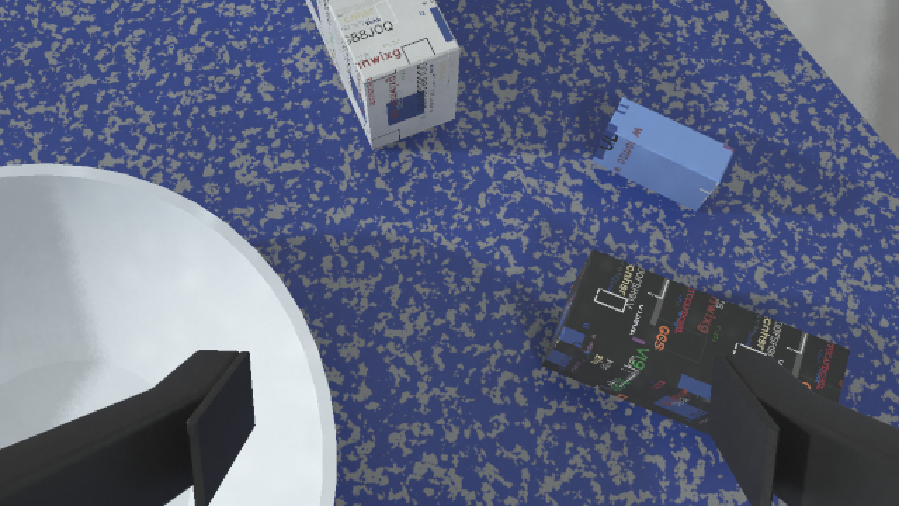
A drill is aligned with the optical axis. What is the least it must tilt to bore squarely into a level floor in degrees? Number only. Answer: 20
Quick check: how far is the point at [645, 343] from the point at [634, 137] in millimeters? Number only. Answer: 96
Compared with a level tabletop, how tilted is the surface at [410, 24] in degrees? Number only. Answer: 0
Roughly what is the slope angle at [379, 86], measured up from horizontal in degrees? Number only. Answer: 90
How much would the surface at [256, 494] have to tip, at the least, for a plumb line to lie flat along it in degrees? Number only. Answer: 54
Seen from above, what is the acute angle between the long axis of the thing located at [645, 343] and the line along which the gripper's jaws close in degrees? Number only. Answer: 22
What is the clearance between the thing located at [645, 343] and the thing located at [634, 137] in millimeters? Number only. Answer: 55
